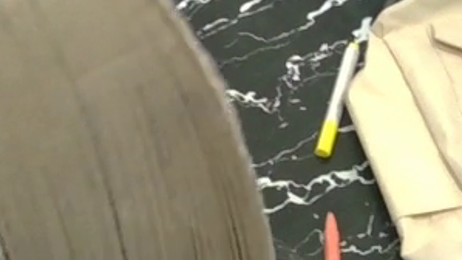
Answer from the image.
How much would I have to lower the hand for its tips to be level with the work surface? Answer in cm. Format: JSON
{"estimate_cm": 34.8}
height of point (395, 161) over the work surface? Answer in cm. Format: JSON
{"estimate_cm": 3.1}
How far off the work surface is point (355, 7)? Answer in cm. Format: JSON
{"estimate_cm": 0.0}
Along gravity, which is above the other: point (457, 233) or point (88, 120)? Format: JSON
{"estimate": "point (88, 120)"}
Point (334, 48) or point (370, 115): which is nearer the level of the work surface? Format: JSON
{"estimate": "point (334, 48)"}
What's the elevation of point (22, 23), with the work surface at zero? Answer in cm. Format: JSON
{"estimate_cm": 42.9}
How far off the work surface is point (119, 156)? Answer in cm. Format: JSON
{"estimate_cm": 41.2}
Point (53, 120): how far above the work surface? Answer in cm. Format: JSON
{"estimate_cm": 41.9}
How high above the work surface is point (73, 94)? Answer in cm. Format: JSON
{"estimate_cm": 42.1}
